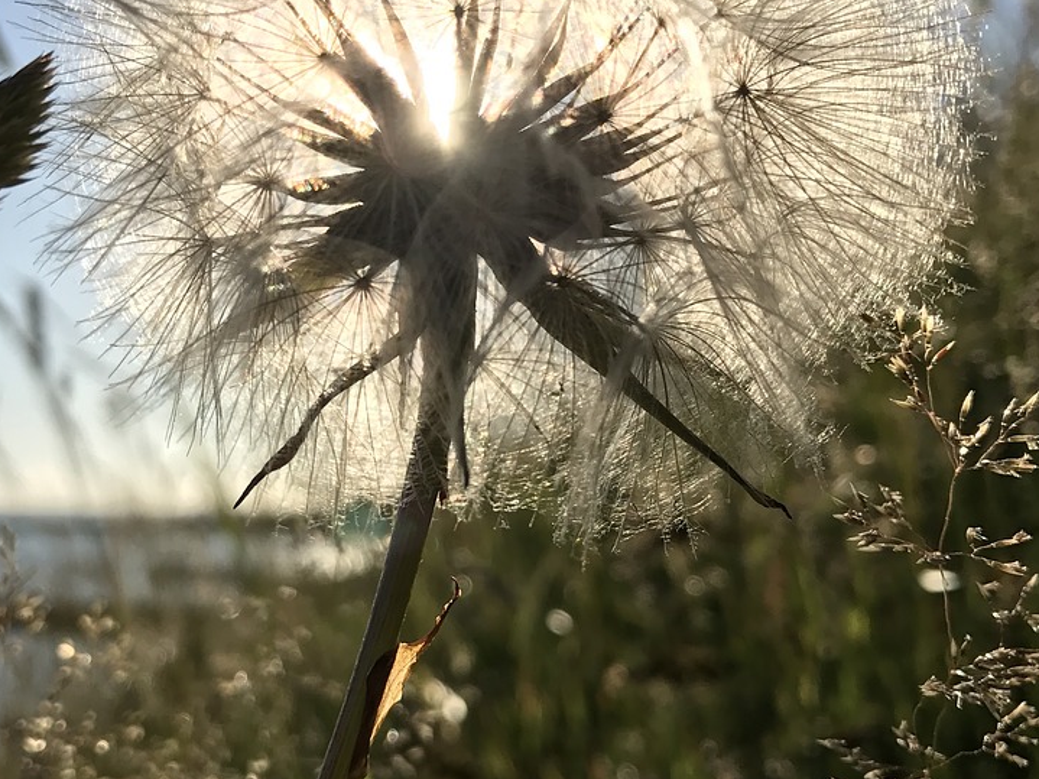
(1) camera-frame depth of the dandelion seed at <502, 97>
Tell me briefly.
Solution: About 0.226m from the camera.
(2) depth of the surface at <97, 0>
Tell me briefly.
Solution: About 0.235m from the camera.
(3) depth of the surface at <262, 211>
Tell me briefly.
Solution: About 0.229m from the camera.
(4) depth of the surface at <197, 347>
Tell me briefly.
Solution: About 0.230m from the camera.
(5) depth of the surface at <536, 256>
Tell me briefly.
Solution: About 0.215m from the camera.
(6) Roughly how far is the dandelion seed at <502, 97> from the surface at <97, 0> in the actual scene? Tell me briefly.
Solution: Just about 0.042m.
